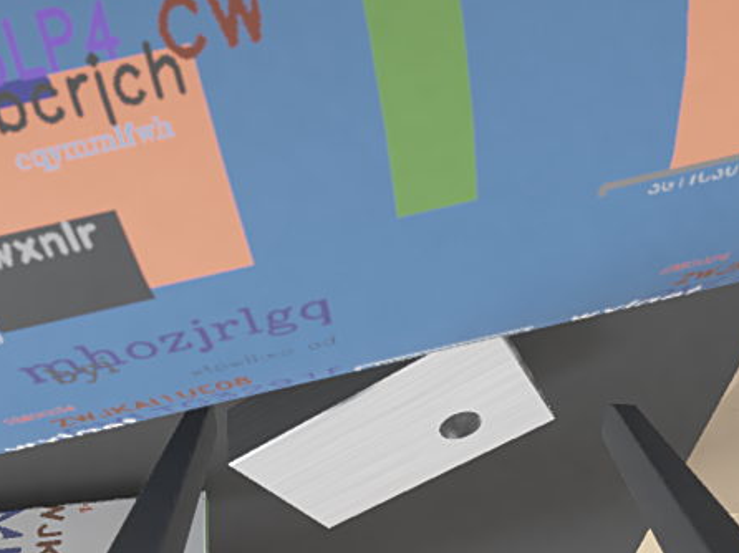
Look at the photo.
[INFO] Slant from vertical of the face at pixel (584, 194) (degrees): 88
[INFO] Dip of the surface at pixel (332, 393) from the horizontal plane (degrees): 90
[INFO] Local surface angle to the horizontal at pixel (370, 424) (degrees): 0
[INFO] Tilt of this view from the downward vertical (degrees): 40
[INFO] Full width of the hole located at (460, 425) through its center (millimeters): 11
